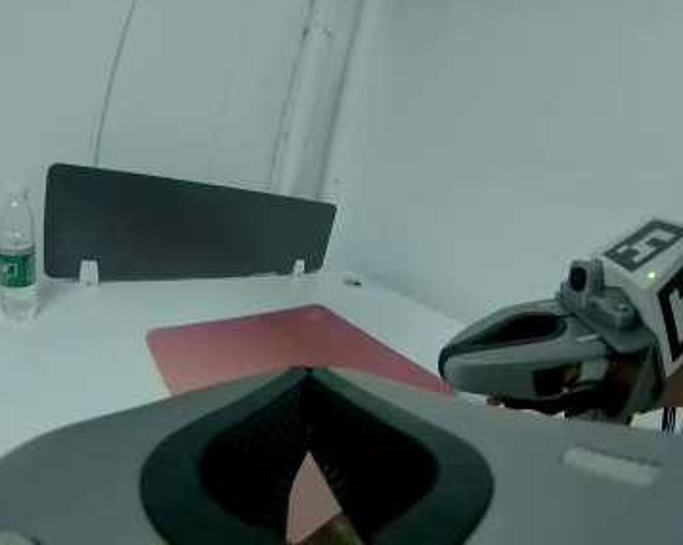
**At what distance from the camera does the mat at (x=264, y=345) appear?**
52.5 cm

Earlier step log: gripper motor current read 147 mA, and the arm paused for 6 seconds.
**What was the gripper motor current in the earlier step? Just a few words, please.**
147 mA

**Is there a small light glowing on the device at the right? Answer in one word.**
Yes

**Which object lies further away from the lens, pixel (x=435, y=98) or pixel (x=180, y=88)?**
Pixel (x=435, y=98)

**Depth reading at pixel (x=431, y=142)?**
94.0 cm

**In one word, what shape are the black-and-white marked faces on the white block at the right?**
Square

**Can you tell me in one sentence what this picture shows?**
A gripper's fingers point toward a white table holding a reddish mat, a clear bottle and a dark upright panel, with another gripper on the right.

